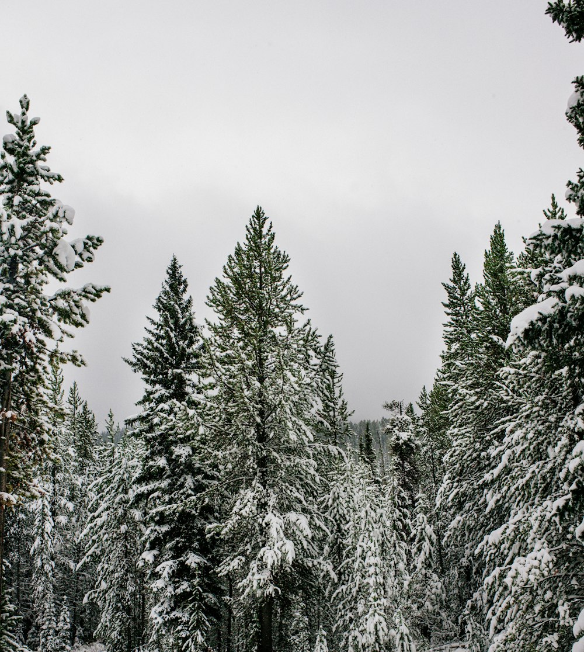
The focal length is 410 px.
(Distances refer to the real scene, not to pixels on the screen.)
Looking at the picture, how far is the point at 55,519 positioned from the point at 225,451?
20.4 metres

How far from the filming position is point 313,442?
47.1 ft

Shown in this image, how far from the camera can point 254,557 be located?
12750mm

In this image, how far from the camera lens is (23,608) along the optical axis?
29844 millimetres

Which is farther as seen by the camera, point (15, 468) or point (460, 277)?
point (460, 277)

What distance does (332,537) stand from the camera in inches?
685

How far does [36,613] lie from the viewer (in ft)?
87.3

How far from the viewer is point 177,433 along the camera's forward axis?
1480cm

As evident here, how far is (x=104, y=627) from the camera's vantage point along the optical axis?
2084cm

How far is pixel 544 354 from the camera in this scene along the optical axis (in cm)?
923

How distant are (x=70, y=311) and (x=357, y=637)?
48.1 ft

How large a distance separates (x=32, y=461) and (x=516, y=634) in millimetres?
11311

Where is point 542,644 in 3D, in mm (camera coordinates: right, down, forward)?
(5052, 6405, 8250)

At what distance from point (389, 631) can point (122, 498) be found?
13.8 metres

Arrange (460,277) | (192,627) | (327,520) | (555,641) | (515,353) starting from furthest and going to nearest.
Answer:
(460,277), (327,520), (192,627), (555,641), (515,353)

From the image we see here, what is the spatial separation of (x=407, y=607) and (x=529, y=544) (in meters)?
11.3

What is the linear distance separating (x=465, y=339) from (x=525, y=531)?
1065 centimetres

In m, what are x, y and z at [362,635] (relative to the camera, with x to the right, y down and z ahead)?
(2.55, 11.11, 14.71)

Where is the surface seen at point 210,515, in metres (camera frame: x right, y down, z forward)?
(-3.04, 7.08, 15.30)

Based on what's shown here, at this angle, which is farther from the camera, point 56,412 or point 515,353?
point 56,412

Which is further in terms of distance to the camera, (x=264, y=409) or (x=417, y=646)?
(x=417, y=646)

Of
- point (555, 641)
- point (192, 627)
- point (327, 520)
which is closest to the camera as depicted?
point (555, 641)

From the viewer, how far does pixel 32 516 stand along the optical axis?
87.4 ft
